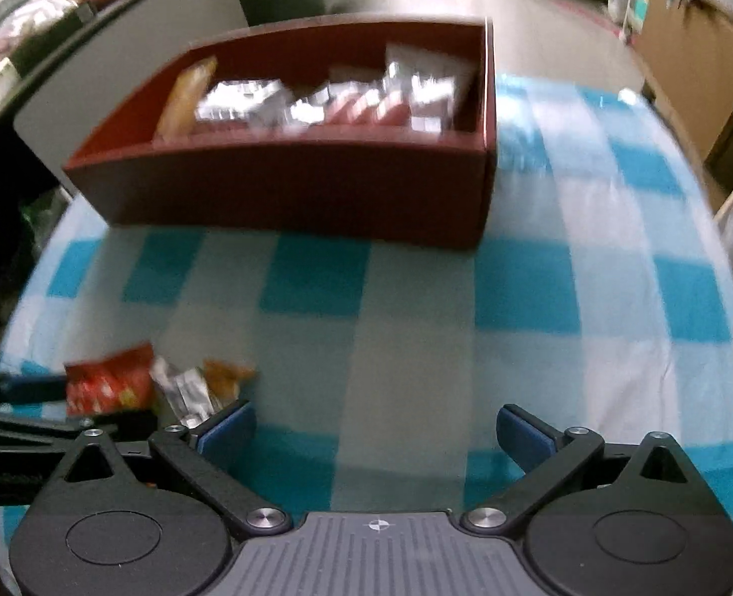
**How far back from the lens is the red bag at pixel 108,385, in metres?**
roughly 0.162m

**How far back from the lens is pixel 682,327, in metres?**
roughly 0.149m

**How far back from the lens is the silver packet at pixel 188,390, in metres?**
roughly 0.156m

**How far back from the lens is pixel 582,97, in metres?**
roughly 0.257m

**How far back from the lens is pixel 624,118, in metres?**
roughly 0.237m

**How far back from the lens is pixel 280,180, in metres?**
roughly 0.172m

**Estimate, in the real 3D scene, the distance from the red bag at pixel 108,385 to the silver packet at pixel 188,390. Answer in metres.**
roughly 0.056m

